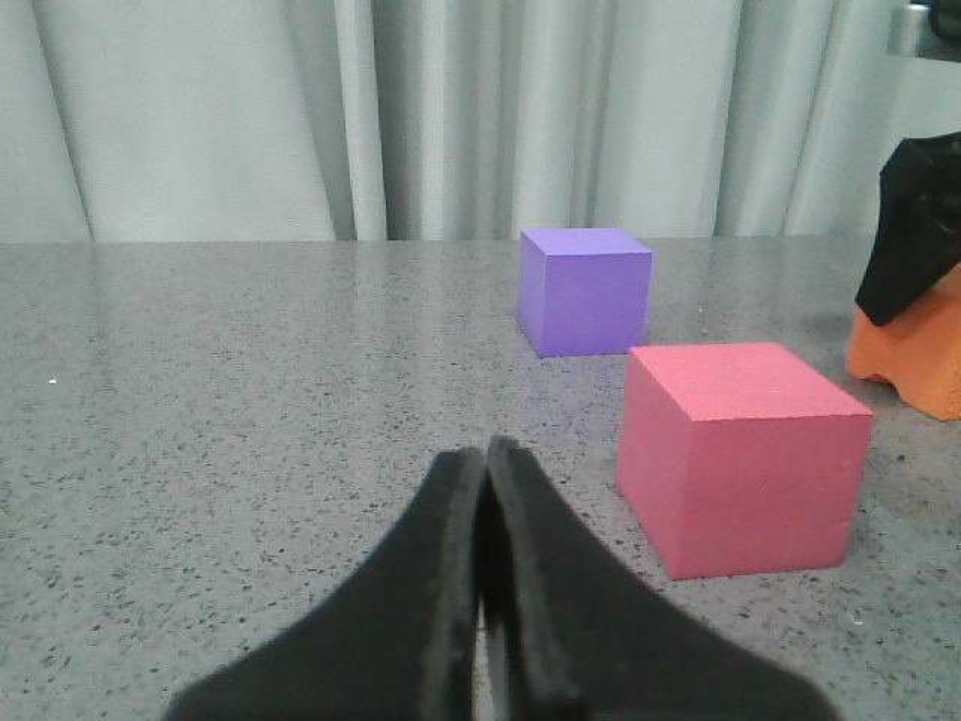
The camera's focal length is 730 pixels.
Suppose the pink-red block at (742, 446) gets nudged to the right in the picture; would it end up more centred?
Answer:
No.
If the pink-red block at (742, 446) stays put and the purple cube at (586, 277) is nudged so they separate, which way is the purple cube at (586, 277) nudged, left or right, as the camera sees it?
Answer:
Left.
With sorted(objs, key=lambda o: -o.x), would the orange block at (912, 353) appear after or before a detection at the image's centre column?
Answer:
Before.
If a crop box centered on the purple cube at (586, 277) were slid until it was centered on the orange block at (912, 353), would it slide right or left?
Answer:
Right.
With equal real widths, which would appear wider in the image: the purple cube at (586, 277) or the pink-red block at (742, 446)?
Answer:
The pink-red block.
